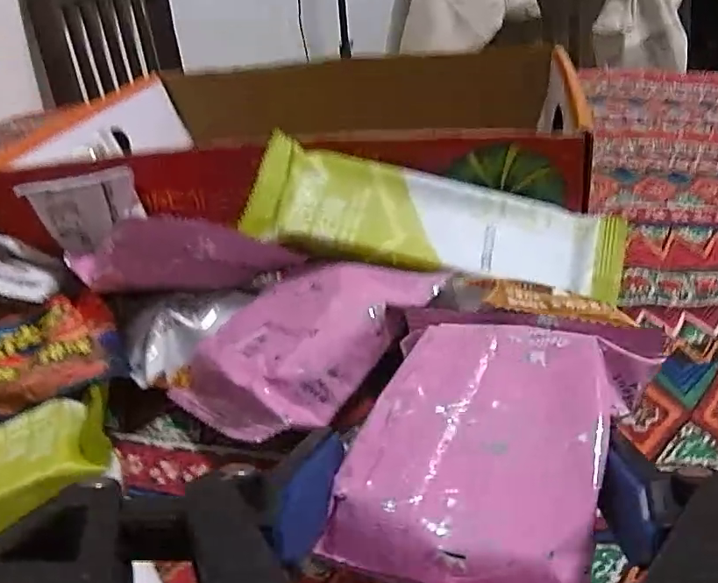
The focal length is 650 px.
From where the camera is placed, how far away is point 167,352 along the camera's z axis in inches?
9.38

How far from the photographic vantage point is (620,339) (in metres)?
0.15

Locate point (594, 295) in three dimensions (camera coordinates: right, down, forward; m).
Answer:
(0.092, 0.002, 0.243)

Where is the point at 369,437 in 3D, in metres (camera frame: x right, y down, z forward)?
(0.002, 0.029, 0.130)

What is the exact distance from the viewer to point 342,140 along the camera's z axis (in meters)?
0.28

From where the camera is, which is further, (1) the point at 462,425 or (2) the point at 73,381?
(2) the point at 73,381

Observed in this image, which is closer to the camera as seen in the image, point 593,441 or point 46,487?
point 593,441

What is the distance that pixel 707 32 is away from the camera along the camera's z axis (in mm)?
2703

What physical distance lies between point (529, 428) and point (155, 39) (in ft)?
4.28

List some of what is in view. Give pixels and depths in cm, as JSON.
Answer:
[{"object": "pink pack", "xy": [492, 444], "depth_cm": 12.2}]

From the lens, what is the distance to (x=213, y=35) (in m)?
1.46

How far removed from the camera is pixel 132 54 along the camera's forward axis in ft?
3.81

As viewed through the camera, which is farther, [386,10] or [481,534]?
[386,10]

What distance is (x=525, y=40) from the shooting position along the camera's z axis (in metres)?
1.17

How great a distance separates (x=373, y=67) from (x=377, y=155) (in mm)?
226

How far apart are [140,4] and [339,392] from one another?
121.9 centimetres

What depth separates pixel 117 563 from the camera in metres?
0.07

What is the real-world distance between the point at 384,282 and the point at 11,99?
0.93 meters
